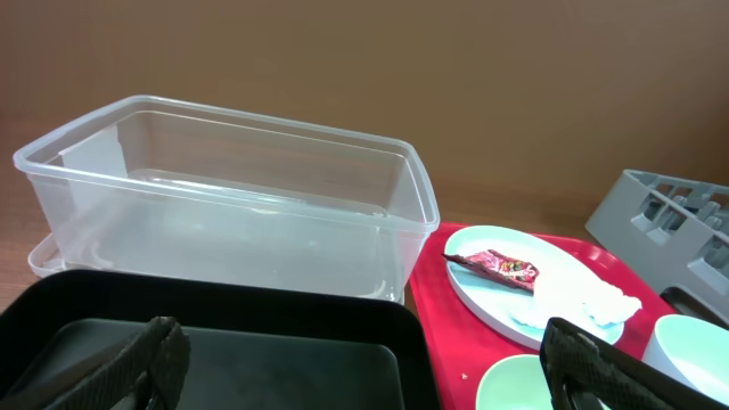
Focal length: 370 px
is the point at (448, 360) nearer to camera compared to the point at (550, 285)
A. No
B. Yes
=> B. Yes
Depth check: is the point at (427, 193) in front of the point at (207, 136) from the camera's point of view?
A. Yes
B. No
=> A. Yes
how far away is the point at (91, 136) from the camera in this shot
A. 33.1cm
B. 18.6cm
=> A. 33.1cm
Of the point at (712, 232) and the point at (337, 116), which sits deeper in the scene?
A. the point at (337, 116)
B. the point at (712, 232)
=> A. the point at (337, 116)
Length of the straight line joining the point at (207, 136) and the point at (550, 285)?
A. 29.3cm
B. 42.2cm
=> B. 42.2cm
